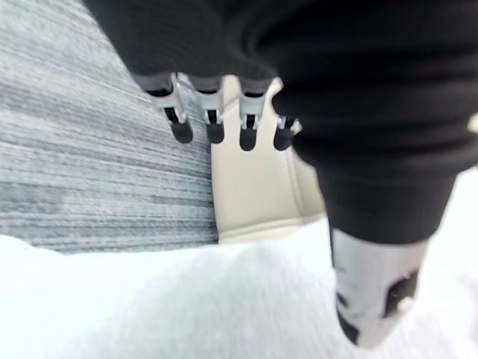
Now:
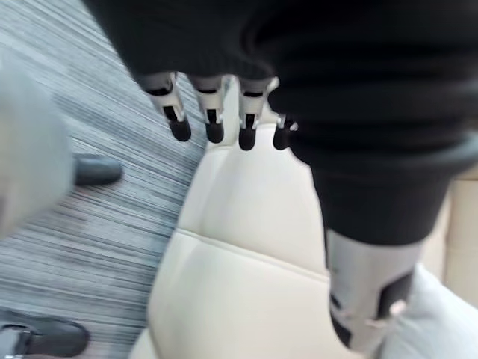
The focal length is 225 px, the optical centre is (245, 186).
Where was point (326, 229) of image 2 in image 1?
on the gripper
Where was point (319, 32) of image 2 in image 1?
on the gripper
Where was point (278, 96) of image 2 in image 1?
on the gripper
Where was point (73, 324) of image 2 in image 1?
out of view
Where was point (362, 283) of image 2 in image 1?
on the gripper
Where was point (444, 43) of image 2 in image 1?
on the gripper
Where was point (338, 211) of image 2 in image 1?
on the gripper
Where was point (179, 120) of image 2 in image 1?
on the gripper
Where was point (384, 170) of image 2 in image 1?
on the gripper
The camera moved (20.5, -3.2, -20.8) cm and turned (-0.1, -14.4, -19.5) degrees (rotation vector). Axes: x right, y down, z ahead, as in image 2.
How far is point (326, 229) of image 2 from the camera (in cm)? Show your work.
Same point in image 1: it moves with the camera, so can't triangulate
Depth by eye ~ 6.8 cm
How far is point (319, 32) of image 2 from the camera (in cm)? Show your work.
Same point in image 1: it moves with the camera, so can't triangulate
Depth by eye ~ 4.6 cm
